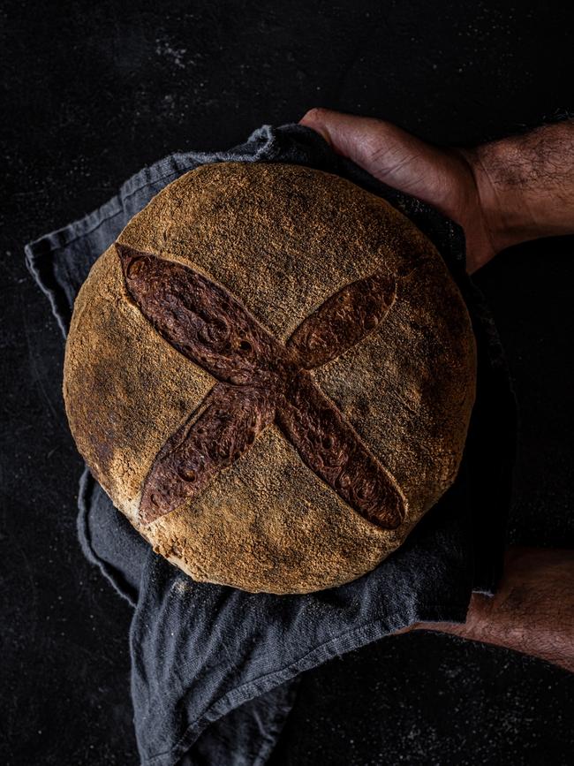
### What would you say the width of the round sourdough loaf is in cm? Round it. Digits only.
24

